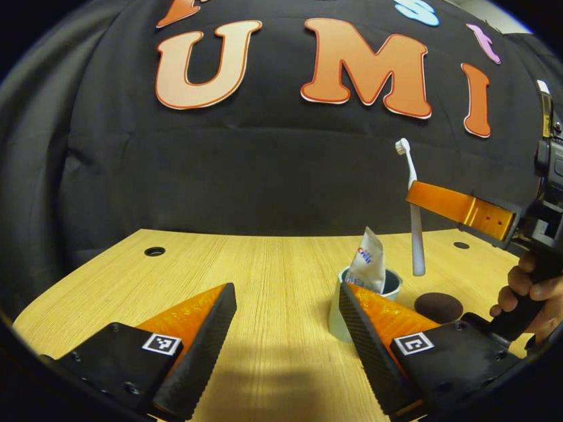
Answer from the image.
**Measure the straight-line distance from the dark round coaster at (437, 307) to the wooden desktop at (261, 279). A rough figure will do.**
~36 cm

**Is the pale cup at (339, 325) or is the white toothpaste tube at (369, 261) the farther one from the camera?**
The pale cup is deeper.

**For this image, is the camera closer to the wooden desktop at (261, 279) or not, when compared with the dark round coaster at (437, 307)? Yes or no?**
no

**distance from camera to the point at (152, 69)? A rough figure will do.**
Roughly 42 cm.

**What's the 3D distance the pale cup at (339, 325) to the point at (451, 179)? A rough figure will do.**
Best guess: 62 cm.

